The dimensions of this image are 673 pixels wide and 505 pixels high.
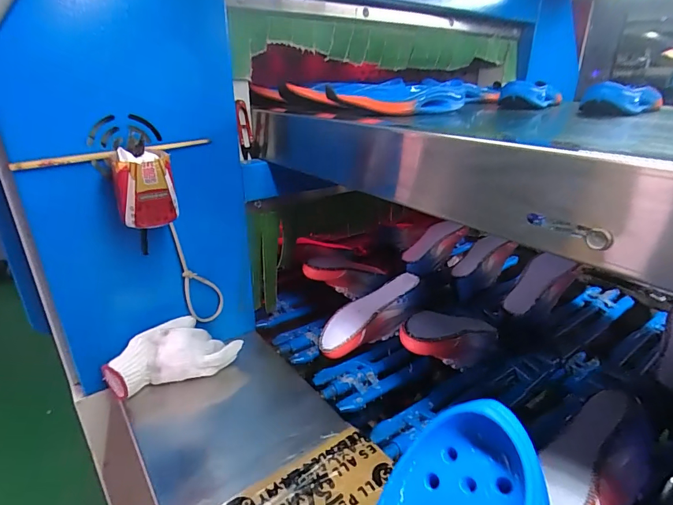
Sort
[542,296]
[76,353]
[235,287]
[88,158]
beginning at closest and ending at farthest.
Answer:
[88,158] < [76,353] < [235,287] < [542,296]

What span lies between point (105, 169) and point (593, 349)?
34.57 inches

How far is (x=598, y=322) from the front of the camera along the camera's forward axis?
0.845 meters

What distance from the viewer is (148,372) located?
0.589 metres

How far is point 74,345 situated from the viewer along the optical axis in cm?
58.8

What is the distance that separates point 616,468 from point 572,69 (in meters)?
1.059

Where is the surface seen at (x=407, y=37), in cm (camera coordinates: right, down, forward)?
(13.6, -41.1, 76.7)

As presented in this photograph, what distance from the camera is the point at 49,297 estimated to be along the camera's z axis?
55.4cm

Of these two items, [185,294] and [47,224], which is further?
[185,294]

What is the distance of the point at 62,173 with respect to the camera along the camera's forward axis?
48.6cm

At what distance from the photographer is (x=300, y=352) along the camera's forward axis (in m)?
0.731

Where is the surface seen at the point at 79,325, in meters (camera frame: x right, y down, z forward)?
(-0.377, 0.106, 0.587)

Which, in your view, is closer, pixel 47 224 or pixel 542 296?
pixel 47 224

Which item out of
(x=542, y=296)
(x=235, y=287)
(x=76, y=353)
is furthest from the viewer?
(x=542, y=296)

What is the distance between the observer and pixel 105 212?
1.748 ft

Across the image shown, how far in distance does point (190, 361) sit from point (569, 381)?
0.619 m

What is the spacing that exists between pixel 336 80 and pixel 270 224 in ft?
1.139

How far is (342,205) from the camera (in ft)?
2.657

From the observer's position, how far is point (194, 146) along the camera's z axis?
22.65 inches

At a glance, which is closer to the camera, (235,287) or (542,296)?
(235,287)

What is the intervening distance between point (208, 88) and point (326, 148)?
20.4 cm

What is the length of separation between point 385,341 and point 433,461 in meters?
0.514

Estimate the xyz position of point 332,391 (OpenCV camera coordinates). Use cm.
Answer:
(-0.6, 21.9, 63.2)
